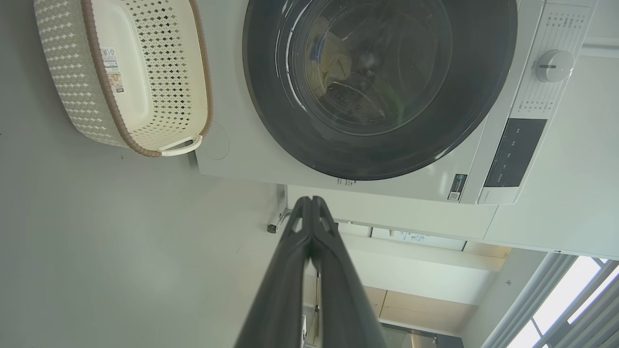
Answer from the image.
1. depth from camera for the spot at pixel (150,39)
44.9 cm
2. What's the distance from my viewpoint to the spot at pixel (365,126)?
51.5 cm
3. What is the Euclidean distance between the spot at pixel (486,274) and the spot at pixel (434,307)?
101.1 cm
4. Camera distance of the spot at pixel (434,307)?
374.5 cm
